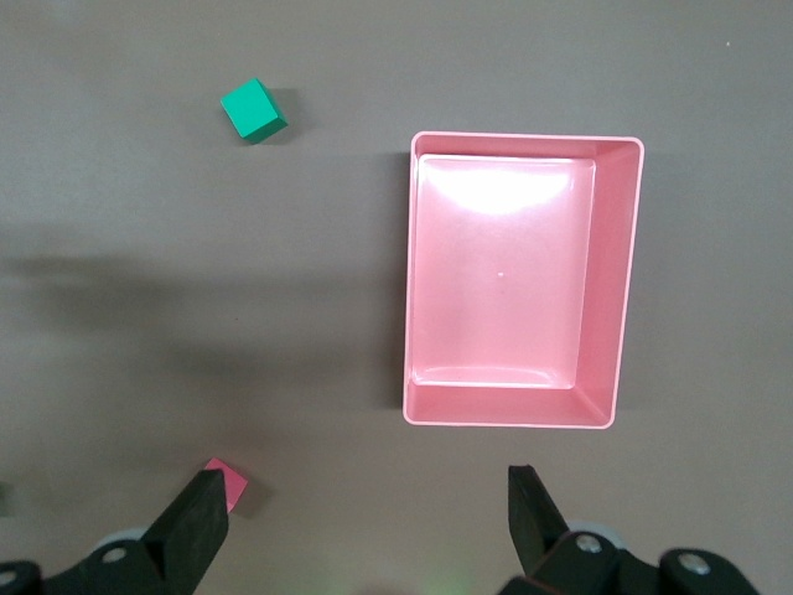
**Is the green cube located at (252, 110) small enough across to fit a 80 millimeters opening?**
yes

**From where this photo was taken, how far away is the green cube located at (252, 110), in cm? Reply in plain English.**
The camera is separated from the green cube located at (252, 110) by 53.8 centimeters.

